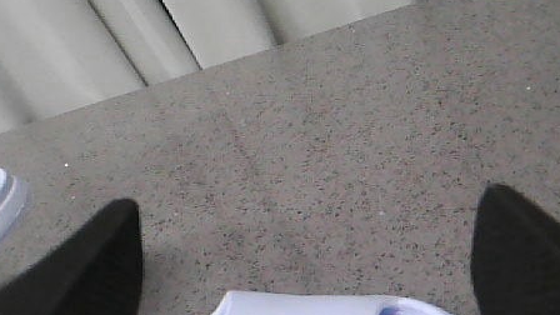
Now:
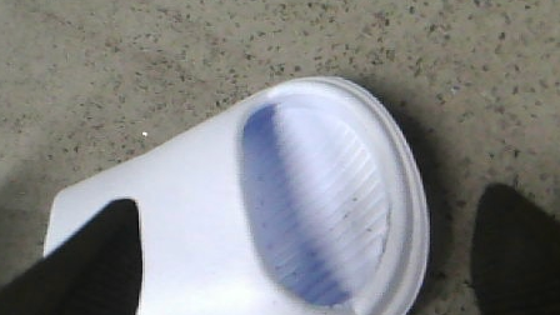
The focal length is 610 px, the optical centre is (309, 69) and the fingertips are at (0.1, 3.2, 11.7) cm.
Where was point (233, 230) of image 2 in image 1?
out of view
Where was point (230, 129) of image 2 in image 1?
[370, 311]
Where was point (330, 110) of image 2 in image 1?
out of view
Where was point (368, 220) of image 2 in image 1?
out of view
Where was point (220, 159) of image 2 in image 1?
out of view
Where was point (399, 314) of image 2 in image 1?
out of view
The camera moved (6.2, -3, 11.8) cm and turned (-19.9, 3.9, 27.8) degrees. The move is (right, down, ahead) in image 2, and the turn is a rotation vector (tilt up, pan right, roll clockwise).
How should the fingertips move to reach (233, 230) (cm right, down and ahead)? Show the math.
Same point in image 1: out of view, so can't triangulate
Depth by eye ~ 18.2 cm
Right of the camera = (x - centre x) * depth / focal length = (233 - 309) * 18.2 / 610 = -2.3 cm
Down from the camera = (y - centre y) * depth / focal length = (230 - 69) * 18.2 / 610 = 4.8 cm
From the fingertips = (right, down, depth) - fingertips = (-2.3, 4.8, 18.2) - (0.1, 3.2, 11.7) = (-2.4, 1.6, 6.5) cm
Would the fingertips close on that exact spot? no
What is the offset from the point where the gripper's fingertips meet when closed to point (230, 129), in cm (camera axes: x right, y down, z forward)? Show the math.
Same point in image 1: (370, 311)
Lens distortion: small
With the camera's turn undone = (370, 311) rotated by (19.9, -3.9, -27.8) degrees = (377, 52)
Disparity in x = 377 - 230 = 147 px
Pixels from centre = 377 - 309 = 68 px
Depth = (focal length * move right - pixels from centre * move ahead) / disparity = (610 * 6.2 - 68 * 11.8) / 147 = (3782 - 802.4) / 147 = 2979.6 / 147 = 20.3 cm
Right of the camera = (x - centre x) * depth / focal length = (230 - 309) * 20.3 / 610 = -2.6 cm
Down from the camera = (y - centre y) * depth / focal length = (129 - 69) * 20.3 / 610 = 2.0 cm
From the fingertips = (right, down, depth) - fingertips = (-2.6, 2.0, 20.3) - (0.1, 3.2, 11.7) = (-2.7, -1.2, 8.6) cm
Would the fingertips close on that exact spot? no
